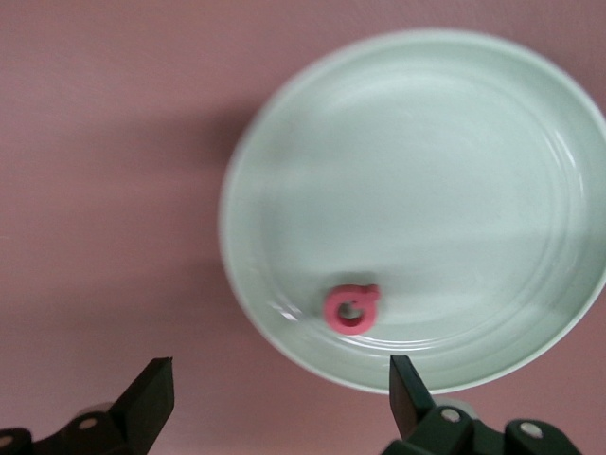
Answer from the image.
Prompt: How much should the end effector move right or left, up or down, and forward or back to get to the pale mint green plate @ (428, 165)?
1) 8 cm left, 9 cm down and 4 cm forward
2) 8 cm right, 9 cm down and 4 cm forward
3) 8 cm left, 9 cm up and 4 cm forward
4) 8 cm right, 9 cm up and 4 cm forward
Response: 4

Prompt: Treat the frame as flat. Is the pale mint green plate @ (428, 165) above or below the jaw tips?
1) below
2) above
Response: 2

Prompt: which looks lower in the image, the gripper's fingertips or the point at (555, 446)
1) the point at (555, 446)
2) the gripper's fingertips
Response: 1

